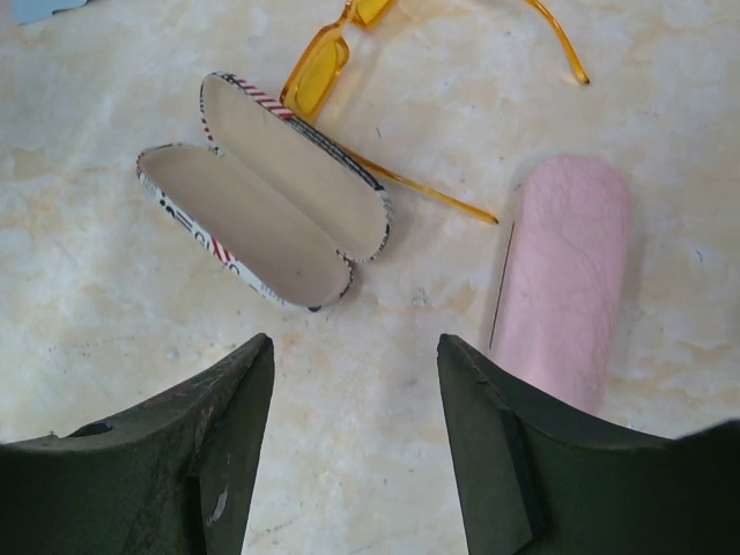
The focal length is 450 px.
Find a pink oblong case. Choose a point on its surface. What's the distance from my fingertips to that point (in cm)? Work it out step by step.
Where the fingertips would meet: pixel (358, 343), depth ≈ 14.9 cm
Pink oblong case: pixel (556, 320), depth ≈ 23.4 cm
Forward = object depth - fingertip depth = 23.4 - 14.9 = 8.5 cm
Right of the fingertips ≈ 10.1 cm
Down from the fingertips ≈ 0.0 cm
Straight-line distance = sqrt(forward^2 + right^2 + down^2) = sqrt(8.5^2 + 10.1^2 + 0.0^2) = 13.2 cm
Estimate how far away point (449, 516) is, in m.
0.26
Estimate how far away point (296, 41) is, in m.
0.33
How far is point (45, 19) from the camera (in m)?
0.38
